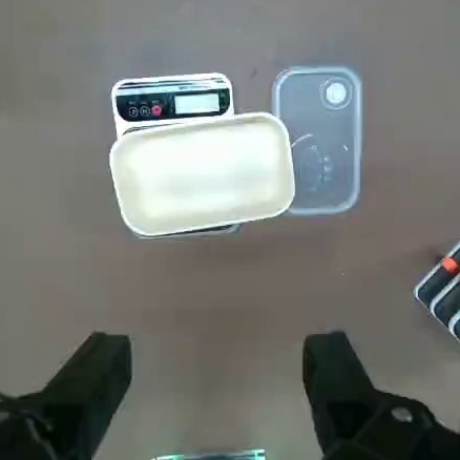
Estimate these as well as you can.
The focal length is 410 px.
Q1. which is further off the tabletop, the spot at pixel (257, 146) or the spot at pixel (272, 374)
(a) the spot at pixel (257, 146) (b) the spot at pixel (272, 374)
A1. (a) the spot at pixel (257, 146)

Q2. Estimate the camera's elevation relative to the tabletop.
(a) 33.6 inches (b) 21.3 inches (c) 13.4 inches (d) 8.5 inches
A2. (b) 21.3 inches

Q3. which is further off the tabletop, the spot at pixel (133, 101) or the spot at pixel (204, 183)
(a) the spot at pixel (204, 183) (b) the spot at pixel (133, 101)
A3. (a) the spot at pixel (204, 183)

